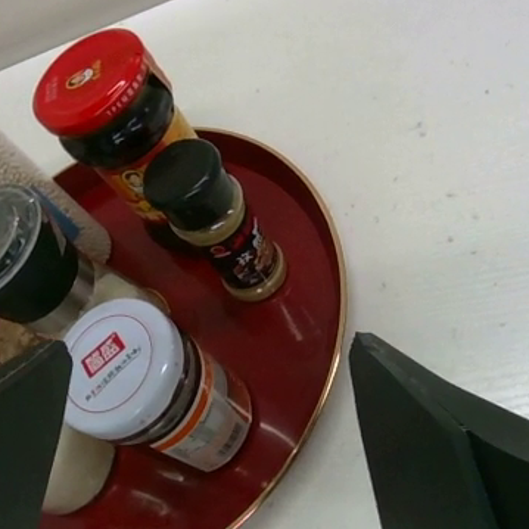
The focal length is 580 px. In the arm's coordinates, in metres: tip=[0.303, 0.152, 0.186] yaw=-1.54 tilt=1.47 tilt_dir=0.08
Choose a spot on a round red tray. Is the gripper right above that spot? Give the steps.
Round red tray: pixel (161, 513)
Spot straight below the gripper: (366, 489)
Error right in the picture ≈ -0.110 m
Error up in the picture ≈ -0.003 m
Picture right, in the arm's axes = (cos(yaw), sin(yaw)) = (cos(-1.54), sin(-1.54)) = (0.031, -1.000)
Picture up, in the arm's axes = (-sin(yaw), cos(yaw)) = (1.000, 0.031)
Move = error right · picture right + error up · picture up = -0.110 · (0.031, -1.000) + (-0.003) · (1.000, 0.031) = (-0.006, 0.110) m
Goal = tip + move = (0.303, 0.152) + (-0.006, 0.110) = (0.297, 0.262) m
Distance to move = √((-0.006)² + 0.110²) = 0.110 m
Lined up (within 0.02 m)? 0.110 ≥ 0.02, so no
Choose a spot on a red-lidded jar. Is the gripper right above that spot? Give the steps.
Red-lidded jar: pixel (102, 99)
Spot straight below the gripper: (366, 489)
Error right in the picture ≈ -0.069 m
Error up in the picture ≈ 0.154 m
Picture right, in the arm's axes = (cos(yaw), sin(yaw)) = (cos(-1.54), sin(-1.54)) = (0.031, -1.000)
Picture up, in the arm's axes = (-sin(yaw), cos(yaw)) = (1.000, 0.031)
Move = error right · picture right + error up · picture up = -0.069 · (0.031, -1.000) + 0.154 · (1.000, 0.031) = (0.152, 0.074) m
Goal = tip + move = (0.303, 0.152) + (0.152, 0.074) = (0.455, 0.226) m
Distance to move = √(0.152² + 0.074²) = 0.169 m
Lined up (within 0.02 m)? 0.169 ≥ 0.02, so no
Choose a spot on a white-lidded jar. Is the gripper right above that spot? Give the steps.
White-lidded jar: pixel (145, 386)
Spot straight below the gripper: (366, 489)
Error right in the picture ≈ -0.063 m
Error up in the picture ≈ 0.026 m
Picture right, in the arm's axes = (cos(yaw), sin(yaw)) = (cos(-1.54), sin(-1.54)) = (0.031, -1.000)
Picture up, in the arm's axes = (-sin(yaw), cos(yaw)) = (1.000, 0.031)
Move = error right · picture right + error up · picture up = -0.063 · (0.031, -1.000) + 0.026 · (1.000, 0.031) = (0.024, 0.064) m
Goal = tip + move = (0.303, 0.152) + (0.024, 0.064) = (0.327, 0.216) m
Distance to move = √(0.024² + 0.064²) = 0.068 m
Lined up (within 0.02 m)? 0.068 ≥ 0.02, so no
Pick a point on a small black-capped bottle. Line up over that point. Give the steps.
Small black-capped bottle: pixel (187, 184)
Spot straight below the gripper: (366, 489)
Error right in the picture ≈ -0.040 m
Error up in the picture ≈ 0.114 m
Picture right, in the arm's axes = (cos(yaw), sin(yaw)) = (cos(-1.54), sin(-1.54)) = (0.031, -1.000)
Picture up, in the arm's axes = (-sin(yaw), cos(yaw)) = (1.000, 0.031)
Move = error right · picture right + error up · picture up = -0.040 · (0.031, -1.000) + 0.114 · (1.000, 0.031) = (0.113, 0.044) m
Goal = tip + move = (0.303, 0.152) + (0.113, 0.044) = (0.416, 0.196) m
Distance to move = √(0.113² + 0.044²) = 0.121 m
Already lined up (within 0.02 m)? 0.121 ≥ 0.02, so no
